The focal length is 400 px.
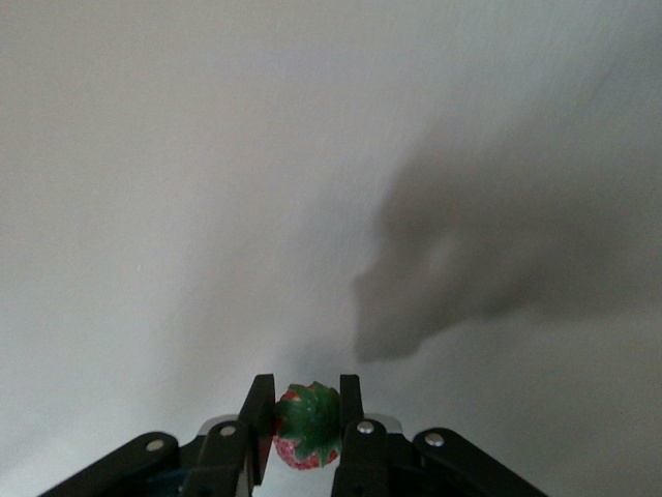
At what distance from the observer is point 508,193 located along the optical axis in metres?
0.14

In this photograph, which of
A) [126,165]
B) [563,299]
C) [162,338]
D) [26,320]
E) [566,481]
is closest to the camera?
[563,299]

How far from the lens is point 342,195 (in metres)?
0.17

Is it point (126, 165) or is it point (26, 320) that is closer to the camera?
point (126, 165)

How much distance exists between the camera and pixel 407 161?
15.6cm

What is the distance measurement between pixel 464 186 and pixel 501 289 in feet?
0.14

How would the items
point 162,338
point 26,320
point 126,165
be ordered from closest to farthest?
point 126,165
point 162,338
point 26,320

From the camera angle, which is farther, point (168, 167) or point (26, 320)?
point (26, 320)

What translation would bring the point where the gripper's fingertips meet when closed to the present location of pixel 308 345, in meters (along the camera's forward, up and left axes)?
(0.047, 0.010, 0.002)

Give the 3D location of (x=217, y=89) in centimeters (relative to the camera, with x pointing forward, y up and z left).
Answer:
(17.6, 7.1, 5.1)

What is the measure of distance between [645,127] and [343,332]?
0.14 meters

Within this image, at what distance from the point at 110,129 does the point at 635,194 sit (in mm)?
236

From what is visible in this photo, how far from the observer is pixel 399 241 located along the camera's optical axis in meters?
0.17

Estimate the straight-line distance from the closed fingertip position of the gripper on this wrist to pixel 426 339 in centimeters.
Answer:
5.9

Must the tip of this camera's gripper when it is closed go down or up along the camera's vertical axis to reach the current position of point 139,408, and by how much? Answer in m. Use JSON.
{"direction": "down", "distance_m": 0.061}

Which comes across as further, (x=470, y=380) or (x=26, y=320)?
(x=26, y=320)

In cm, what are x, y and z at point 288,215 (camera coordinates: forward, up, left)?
(18.6, 1.6, 2.1)

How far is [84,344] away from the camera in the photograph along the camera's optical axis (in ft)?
0.98

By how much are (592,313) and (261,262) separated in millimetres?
145

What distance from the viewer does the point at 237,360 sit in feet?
0.78

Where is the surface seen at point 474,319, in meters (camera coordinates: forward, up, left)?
(0.169, -0.029, -0.059)

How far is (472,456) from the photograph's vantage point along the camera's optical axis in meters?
0.10

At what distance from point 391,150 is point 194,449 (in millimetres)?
122

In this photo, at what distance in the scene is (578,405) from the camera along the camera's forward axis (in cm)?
16.4

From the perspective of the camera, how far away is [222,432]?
11.5 centimetres

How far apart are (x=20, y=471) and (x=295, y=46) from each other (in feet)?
1.84

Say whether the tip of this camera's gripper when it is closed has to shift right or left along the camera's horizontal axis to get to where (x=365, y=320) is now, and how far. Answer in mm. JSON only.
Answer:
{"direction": "right", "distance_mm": 26}
